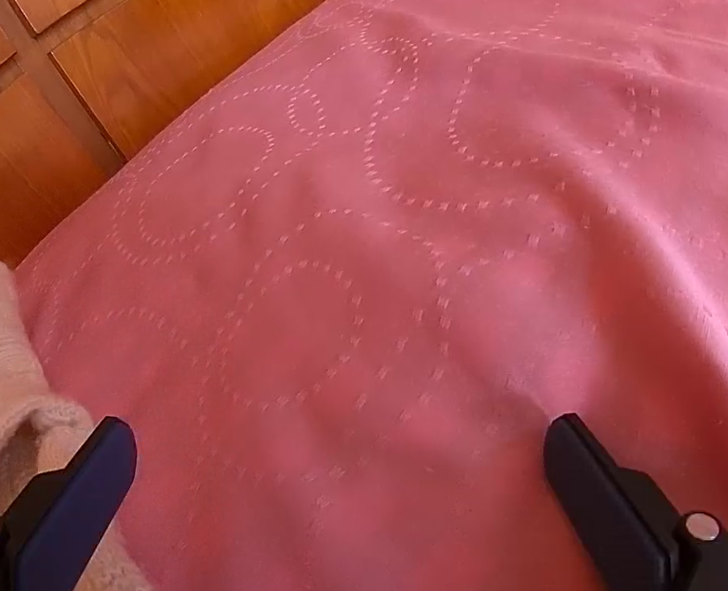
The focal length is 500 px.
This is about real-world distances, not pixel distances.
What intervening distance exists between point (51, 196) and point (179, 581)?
412 mm

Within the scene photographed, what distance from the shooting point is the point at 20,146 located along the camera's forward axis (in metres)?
0.366

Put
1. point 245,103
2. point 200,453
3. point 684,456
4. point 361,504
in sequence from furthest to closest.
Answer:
1. point 245,103
2. point 200,453
3. point 361,504
4. point 684,456

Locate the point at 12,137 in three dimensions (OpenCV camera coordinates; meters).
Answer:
(-0.321, -0.145, 0.357)

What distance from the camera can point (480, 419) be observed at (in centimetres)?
12.5

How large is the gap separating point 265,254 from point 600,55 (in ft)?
0.636

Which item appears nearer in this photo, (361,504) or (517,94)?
(361,504)

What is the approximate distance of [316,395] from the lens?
0.153 meters

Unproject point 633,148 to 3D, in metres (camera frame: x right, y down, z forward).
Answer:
(0.103, -0.055, 0.163)

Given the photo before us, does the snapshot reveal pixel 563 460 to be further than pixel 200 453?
No

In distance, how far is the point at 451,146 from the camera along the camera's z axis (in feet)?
0.687

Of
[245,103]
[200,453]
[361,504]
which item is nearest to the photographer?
[361,504]

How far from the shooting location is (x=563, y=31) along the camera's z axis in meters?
0.241

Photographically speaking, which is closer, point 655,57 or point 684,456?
point 684,456

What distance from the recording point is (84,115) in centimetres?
40.4

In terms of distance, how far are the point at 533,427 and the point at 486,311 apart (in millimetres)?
42

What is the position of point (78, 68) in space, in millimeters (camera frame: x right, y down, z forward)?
(-273, -219, 386)

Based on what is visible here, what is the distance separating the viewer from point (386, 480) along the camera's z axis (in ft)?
0.410

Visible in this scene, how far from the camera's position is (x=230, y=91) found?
0.375 metres

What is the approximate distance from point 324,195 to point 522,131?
0.092m

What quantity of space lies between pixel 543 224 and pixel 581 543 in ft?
0.344

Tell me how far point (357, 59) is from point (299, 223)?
164 millimetres

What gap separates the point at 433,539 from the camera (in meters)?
0.108
